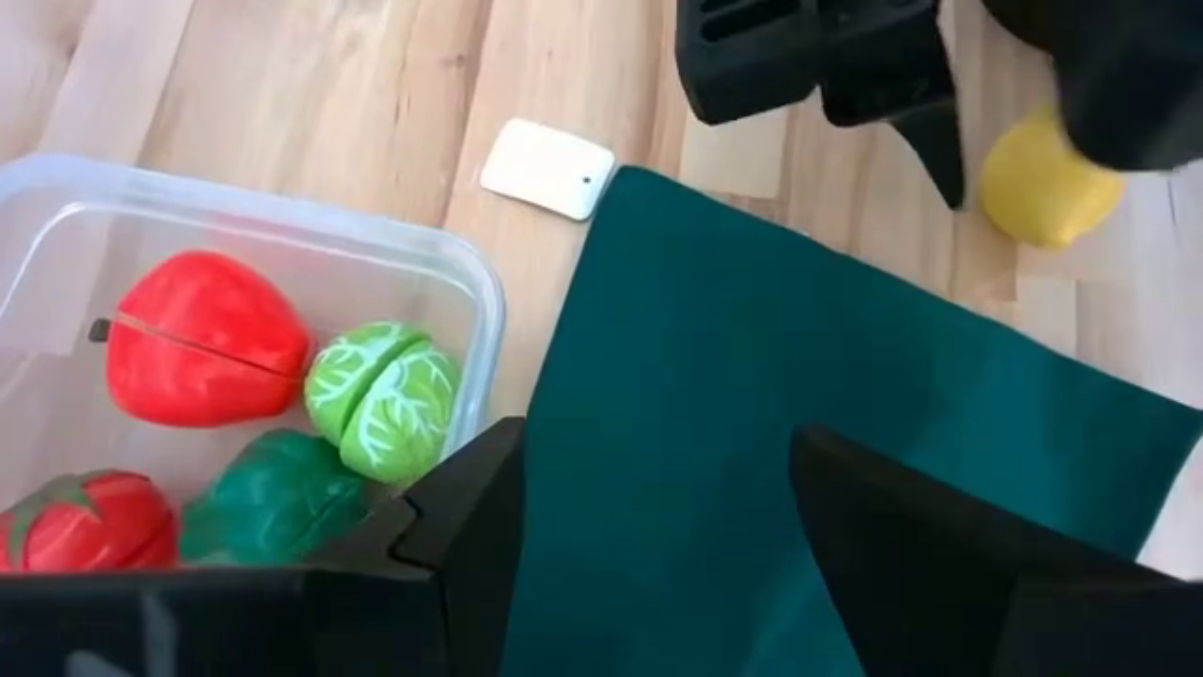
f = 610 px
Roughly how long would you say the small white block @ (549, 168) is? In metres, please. close to 0.050 metres
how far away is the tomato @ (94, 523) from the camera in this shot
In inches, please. About 7.1 inches from the camera.
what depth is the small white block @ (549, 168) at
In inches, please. About 10.2 inches from the camera.
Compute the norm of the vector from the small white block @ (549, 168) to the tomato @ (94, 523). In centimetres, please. Roughly 19.8 centimetres.
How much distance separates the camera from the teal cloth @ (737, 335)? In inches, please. It's about 9.3 inches away.
